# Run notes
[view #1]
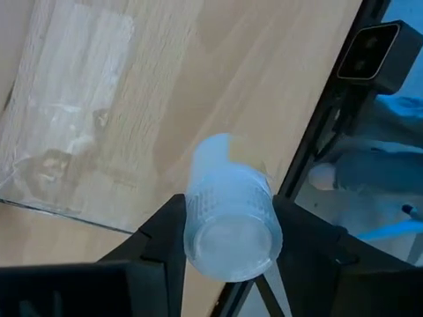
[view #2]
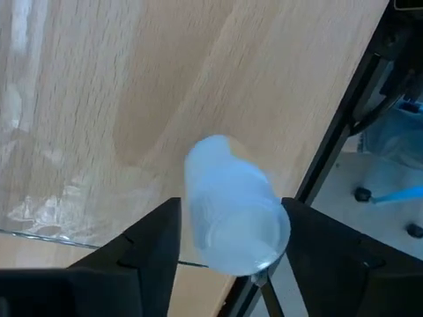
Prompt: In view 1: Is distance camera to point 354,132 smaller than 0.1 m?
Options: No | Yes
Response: No

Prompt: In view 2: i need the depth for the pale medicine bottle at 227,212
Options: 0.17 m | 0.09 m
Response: 0.09 m

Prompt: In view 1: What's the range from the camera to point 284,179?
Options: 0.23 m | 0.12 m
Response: 0.23 m

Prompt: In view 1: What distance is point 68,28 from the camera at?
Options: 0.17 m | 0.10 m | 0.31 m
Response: 0.17 m

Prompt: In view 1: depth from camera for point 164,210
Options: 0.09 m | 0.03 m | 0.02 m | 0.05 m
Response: 0.09 m

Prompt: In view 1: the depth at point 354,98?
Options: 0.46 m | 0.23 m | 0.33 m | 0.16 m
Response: 0.23 m

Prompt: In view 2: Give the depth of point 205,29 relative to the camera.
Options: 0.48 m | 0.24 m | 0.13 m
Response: 0.13 m

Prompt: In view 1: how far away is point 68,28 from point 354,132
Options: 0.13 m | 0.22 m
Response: 0.22 m

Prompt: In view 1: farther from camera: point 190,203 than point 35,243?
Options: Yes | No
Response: No

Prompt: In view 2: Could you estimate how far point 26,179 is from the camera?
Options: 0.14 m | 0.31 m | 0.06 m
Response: 0.14 m

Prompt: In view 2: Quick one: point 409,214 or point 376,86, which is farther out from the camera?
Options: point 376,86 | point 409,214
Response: point 409,214

